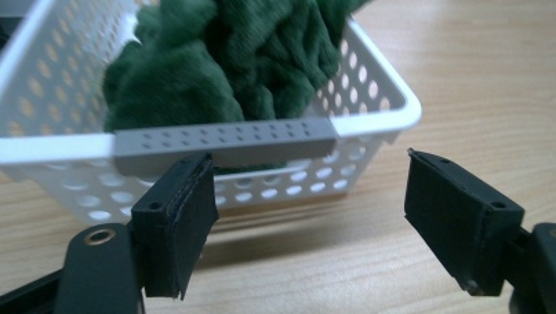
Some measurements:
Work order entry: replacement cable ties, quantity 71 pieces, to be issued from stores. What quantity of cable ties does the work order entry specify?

The work order entry specifies 71 pieces.

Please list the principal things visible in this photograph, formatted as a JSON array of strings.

["white perforated basket", "dark green fuzzy fabric item", "grey strip on the basket rim", "black gripper fingers", "wood-grain surface"]

Of the surface at [145, 234] and the surface at [163, 2], is the latter farther from the camera? Answer yes or no.

Yes.

So how far away from us is the surface at [62, 13] in this picture (m)?

0.167 m.

Compare the depth of the grey handle strip at [222, 146] and the surface at [162, 48]. Which is farther?

The surface at [162, 48].

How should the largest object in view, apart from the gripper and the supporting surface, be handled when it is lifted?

The basket should be grasped firmly by its rim and kept level so that its contents do not fall out.

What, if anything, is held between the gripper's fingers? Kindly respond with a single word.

Nothing

